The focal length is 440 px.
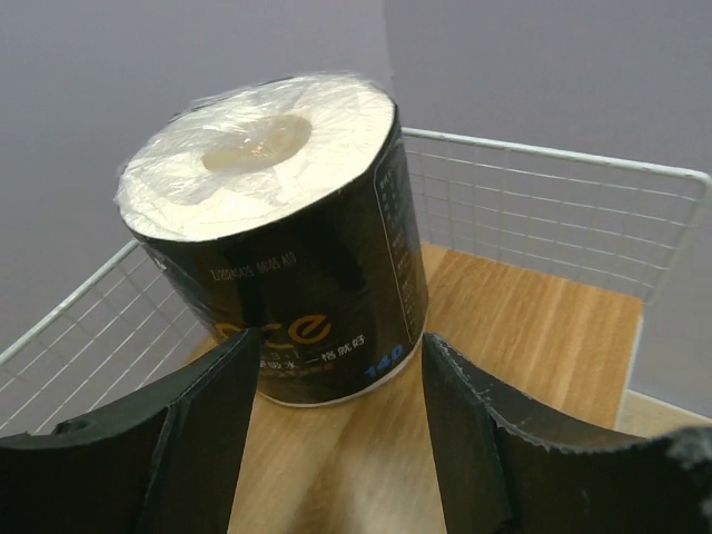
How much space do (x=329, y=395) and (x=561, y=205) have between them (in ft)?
1.17

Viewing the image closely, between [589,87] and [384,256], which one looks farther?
[589,87]

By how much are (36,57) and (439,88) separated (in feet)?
1.08

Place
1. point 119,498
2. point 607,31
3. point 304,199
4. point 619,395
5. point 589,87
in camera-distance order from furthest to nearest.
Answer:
point 589,87 > point 607,31 > point 619,395 > point 304,199 > point 119,498

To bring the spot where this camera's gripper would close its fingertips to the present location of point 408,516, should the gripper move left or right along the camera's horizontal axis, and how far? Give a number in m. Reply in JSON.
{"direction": "right", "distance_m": 0.025}

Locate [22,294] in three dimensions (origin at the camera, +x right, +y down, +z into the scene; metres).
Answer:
(-0.180, 0.013, 0.226)

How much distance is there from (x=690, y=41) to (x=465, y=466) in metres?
0.36

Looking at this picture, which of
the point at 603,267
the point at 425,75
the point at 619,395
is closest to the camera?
the point at 619,395

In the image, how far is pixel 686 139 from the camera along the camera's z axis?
13.52 inches

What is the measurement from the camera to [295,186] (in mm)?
125

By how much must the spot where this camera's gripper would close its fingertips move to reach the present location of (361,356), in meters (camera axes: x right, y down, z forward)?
(0.007, 0.008, 0.016)

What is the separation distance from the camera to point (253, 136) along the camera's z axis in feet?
0.48

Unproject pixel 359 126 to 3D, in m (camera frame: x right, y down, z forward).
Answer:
(-0.001, -0.046, 0.139)

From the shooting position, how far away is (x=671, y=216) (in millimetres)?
393

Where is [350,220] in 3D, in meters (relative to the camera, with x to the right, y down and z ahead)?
(-0.004, -0.014, 0.126)

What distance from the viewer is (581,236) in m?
0.46

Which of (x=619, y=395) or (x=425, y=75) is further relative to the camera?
(x=425, y=75)

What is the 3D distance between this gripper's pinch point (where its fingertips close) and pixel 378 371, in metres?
0.04

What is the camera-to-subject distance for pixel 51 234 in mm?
228

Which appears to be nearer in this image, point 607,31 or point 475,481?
point 475,481

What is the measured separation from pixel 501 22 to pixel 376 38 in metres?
0.11

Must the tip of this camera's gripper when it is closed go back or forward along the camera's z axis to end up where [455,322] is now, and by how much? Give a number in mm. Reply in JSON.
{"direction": "forward", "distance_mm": 57}

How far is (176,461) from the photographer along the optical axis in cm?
8.2

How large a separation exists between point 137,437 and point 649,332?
0.58 m

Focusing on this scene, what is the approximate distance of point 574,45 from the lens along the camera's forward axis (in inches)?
13.32

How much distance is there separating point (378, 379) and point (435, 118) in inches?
13.57

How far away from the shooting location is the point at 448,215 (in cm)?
53.8
